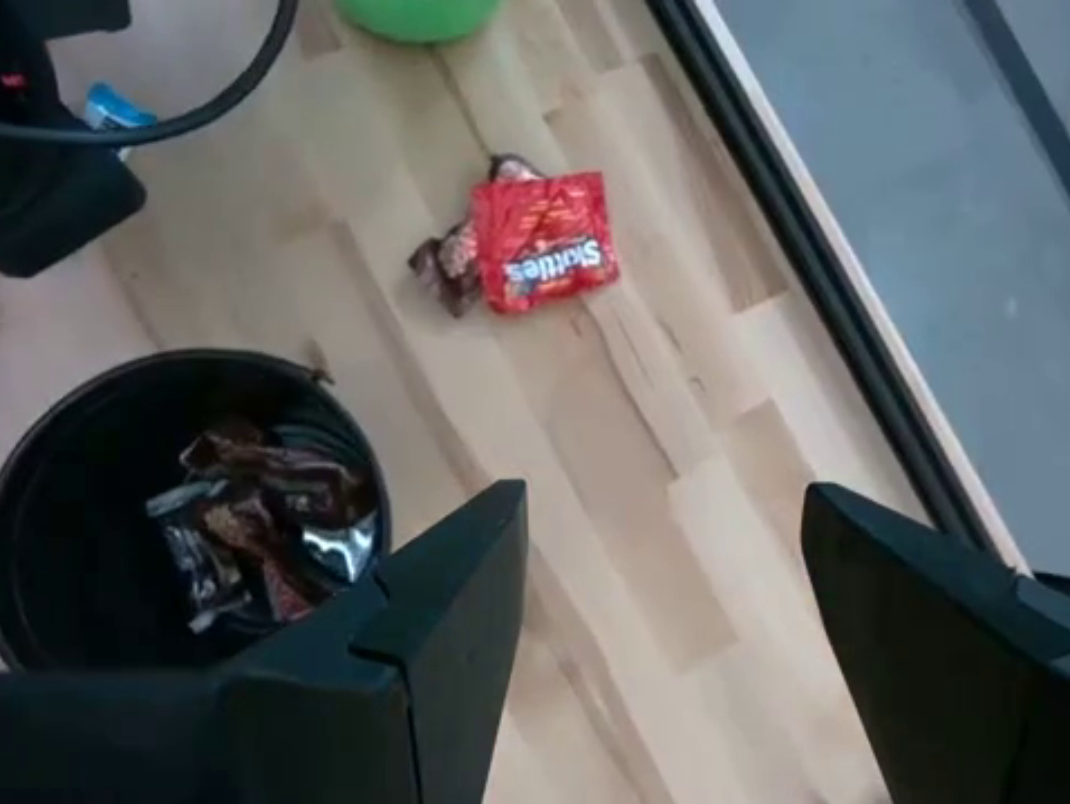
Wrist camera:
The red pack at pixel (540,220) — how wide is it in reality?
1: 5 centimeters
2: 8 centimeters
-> 2
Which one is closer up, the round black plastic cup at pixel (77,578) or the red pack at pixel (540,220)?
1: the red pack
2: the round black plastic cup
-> 2
